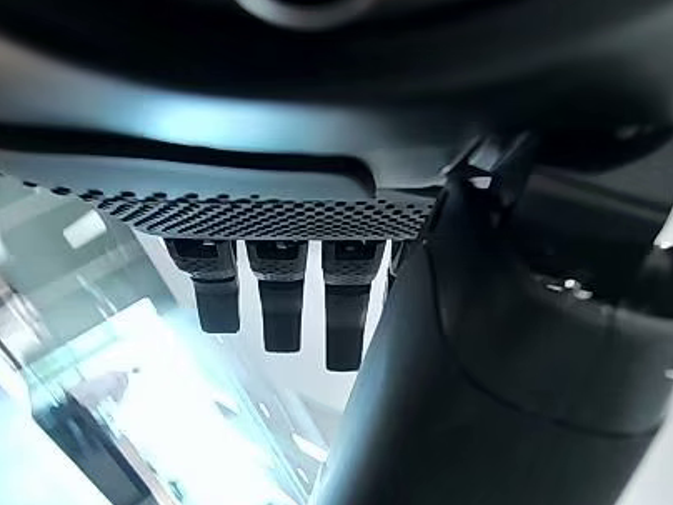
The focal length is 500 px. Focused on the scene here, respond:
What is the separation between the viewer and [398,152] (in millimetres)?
59

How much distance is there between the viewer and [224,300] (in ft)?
0.526

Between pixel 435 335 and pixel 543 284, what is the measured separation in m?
0.013

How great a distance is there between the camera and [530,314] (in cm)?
5.3

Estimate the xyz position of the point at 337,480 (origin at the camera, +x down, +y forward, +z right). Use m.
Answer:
(0.035, 0.074, 0.000)

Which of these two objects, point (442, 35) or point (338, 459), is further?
point (338, 459)

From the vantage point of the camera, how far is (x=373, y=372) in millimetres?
70

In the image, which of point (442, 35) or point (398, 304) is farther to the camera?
point (398, 304)

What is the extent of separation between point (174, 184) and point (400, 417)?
0.044 metres

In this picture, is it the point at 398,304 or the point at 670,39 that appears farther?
the point at 398,304

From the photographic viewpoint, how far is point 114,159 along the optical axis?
0.208ft

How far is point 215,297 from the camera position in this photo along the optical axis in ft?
0.521

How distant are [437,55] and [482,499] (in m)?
0.051

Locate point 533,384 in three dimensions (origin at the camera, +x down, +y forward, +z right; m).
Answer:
(0.015, 0.055, 0.022)

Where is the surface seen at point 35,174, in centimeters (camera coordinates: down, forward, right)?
(-1.0, 6.8, -4.0)

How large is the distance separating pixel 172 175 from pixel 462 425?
49 mm

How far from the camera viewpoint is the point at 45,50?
48 mm

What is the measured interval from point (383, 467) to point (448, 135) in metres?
0.043

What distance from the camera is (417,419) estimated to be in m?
0.061

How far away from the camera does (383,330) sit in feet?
0.234
